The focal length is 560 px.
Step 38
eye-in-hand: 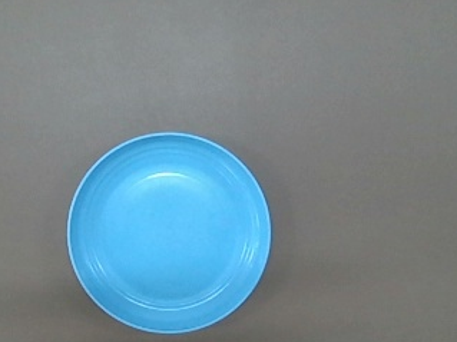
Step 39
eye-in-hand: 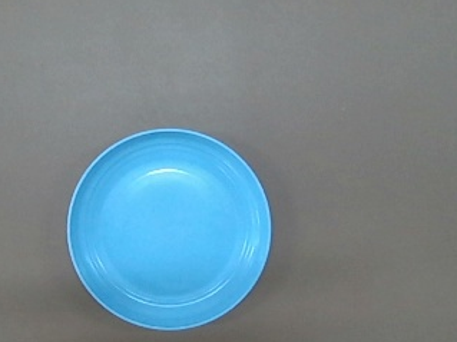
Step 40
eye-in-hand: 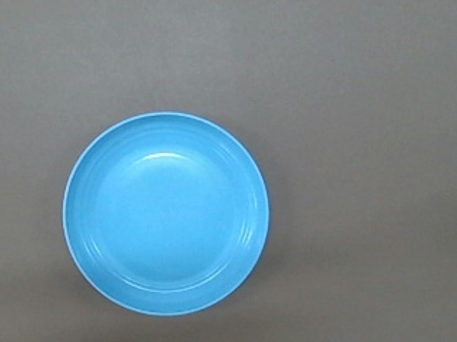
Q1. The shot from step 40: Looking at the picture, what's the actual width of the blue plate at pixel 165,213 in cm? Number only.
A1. 19.7

